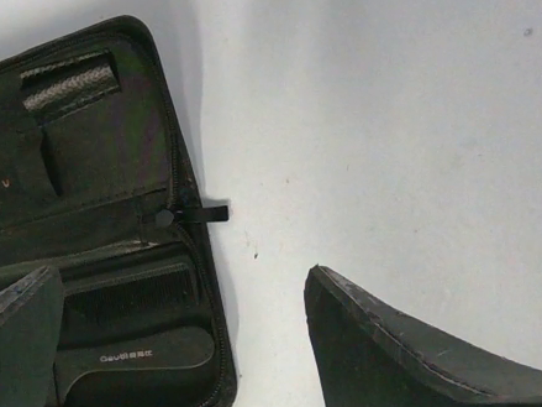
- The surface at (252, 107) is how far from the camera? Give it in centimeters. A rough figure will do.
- Looks like 29 cm.
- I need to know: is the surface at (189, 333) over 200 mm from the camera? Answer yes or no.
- yes
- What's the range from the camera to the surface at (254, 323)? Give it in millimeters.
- It's 273 mm away.
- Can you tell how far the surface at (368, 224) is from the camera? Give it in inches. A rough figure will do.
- 11 in.
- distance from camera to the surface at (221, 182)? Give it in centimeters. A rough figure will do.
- 29 cm.
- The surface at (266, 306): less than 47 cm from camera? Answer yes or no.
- yes
